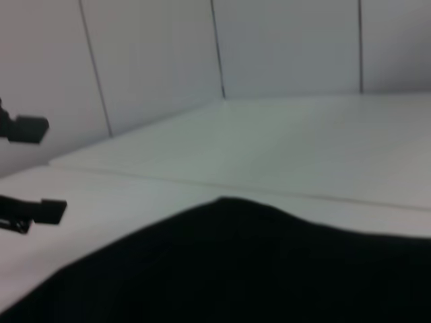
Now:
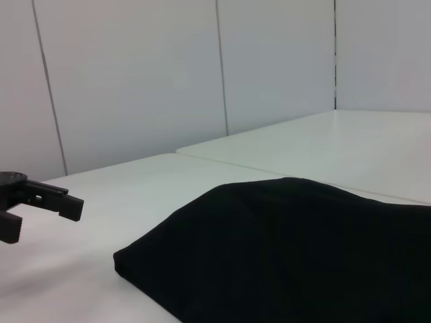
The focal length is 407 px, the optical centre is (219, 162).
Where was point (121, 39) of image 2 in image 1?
out of view
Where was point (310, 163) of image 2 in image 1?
[193, 163]
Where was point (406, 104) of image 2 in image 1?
[288, 90]
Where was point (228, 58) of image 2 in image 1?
[100, 53]
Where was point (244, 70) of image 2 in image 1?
[120, 65]
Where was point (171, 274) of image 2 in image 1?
out of view
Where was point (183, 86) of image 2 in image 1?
[49, 87]
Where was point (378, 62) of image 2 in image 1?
[258, 50]
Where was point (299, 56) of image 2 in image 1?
[180, 47]
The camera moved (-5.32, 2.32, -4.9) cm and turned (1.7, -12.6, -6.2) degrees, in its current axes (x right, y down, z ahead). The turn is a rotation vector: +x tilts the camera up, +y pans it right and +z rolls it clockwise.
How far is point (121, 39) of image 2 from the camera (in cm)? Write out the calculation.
In image 1: out of view, so can't triangulate
Depth ≈ 84.3 cm
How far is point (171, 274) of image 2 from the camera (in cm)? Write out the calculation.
In image 1: out of view, so can't triangulate
Depth ≈ 38.0 cm
